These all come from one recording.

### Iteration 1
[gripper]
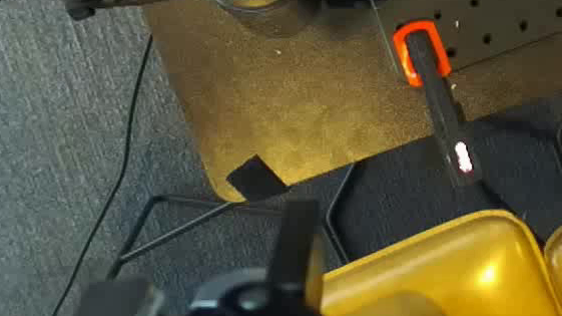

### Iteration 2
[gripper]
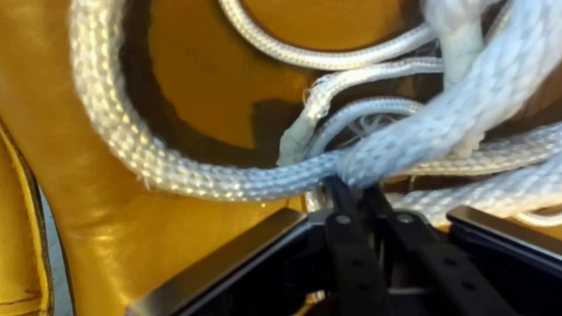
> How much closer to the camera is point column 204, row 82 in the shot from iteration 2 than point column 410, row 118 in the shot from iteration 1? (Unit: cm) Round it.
39 cm.
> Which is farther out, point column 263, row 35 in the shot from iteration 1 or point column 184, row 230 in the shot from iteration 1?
Point column 184, row 230 in the shot from iteration 1.

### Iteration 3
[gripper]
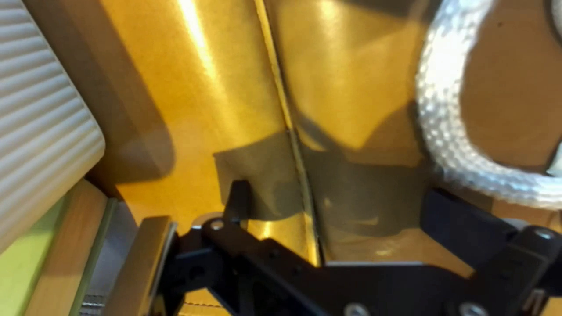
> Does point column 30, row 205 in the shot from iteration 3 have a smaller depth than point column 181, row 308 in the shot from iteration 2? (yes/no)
No.
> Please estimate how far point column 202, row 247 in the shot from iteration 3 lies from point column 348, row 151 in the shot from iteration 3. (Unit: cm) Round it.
~8 cm.
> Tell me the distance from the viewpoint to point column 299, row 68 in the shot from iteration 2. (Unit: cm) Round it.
~14 cm.
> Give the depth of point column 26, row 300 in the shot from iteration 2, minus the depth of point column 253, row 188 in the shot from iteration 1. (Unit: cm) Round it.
-38 cm.
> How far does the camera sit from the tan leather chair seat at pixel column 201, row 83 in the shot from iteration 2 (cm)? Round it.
~15 cm.
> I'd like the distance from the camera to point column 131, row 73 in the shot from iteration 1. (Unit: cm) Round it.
~134 cm.
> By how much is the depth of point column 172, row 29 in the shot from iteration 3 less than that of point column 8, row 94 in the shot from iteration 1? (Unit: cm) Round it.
123 cm.
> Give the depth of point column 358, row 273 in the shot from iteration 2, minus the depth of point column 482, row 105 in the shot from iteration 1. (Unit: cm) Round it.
-43 cm.
